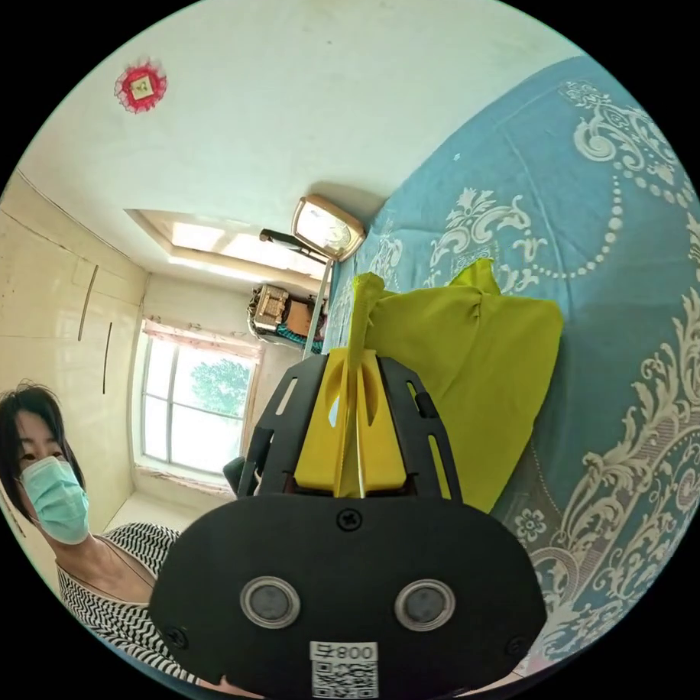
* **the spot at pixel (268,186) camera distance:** 1070 millimetres
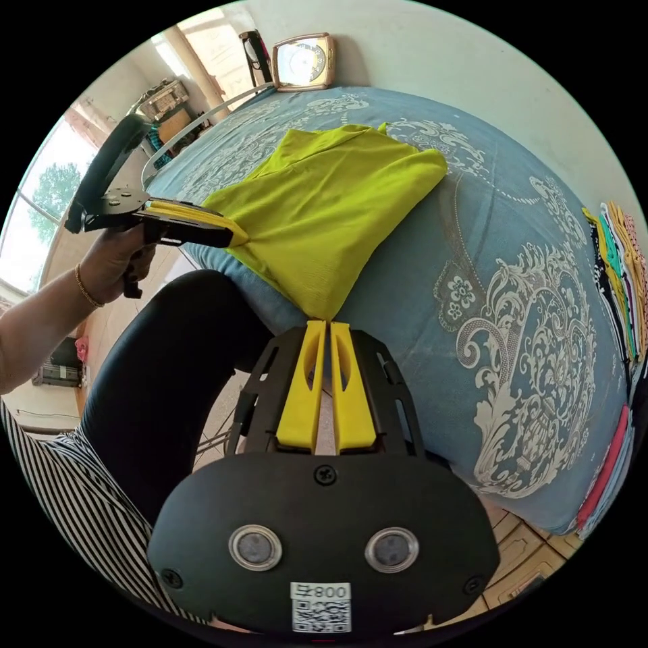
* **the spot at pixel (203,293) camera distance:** 280 millimetres
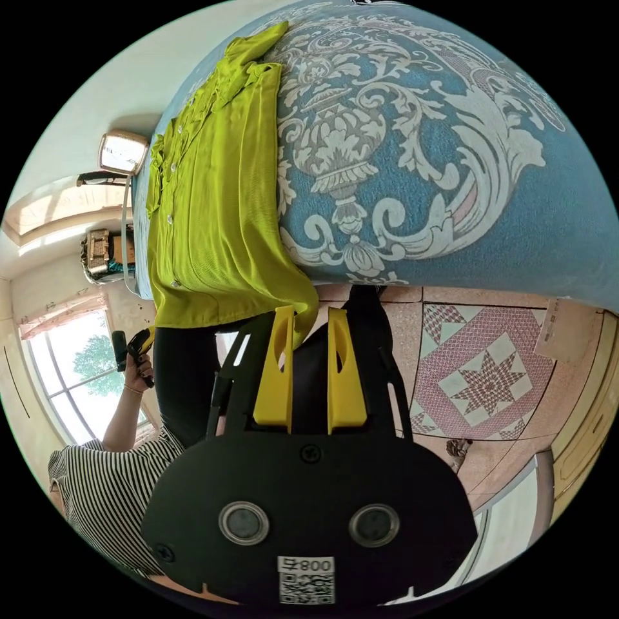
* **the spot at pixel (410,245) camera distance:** 127 millimetres
